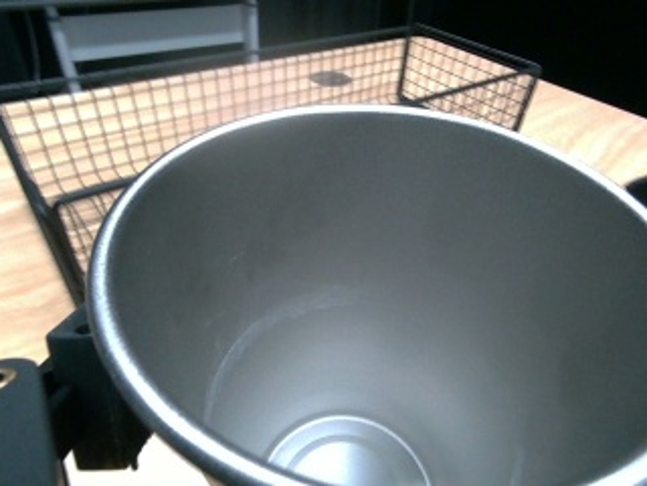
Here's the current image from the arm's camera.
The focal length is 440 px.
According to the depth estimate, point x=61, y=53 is 149 cm from the camera.
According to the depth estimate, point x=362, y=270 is 11 cm from the camera.
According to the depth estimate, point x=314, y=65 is 55 cm from the camera.
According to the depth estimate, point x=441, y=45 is 67 cm from the camera.
